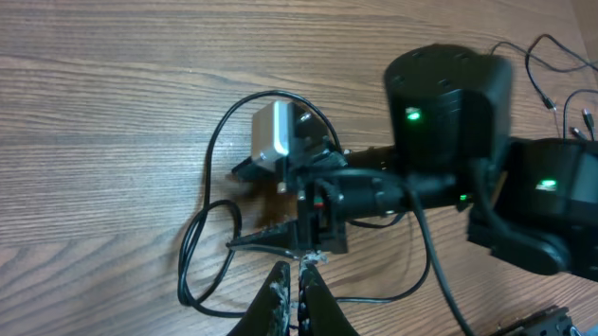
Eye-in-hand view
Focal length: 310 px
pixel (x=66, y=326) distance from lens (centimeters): 24.1
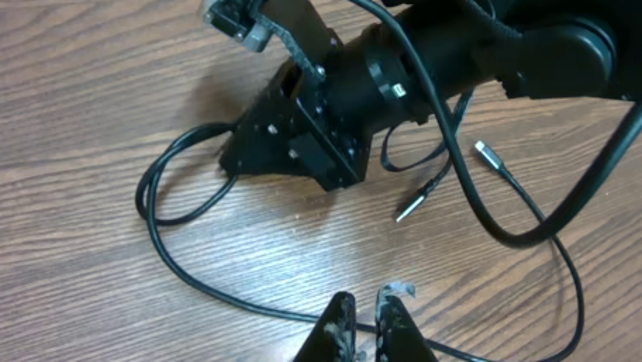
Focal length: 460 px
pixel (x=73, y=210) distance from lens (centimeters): 32.0
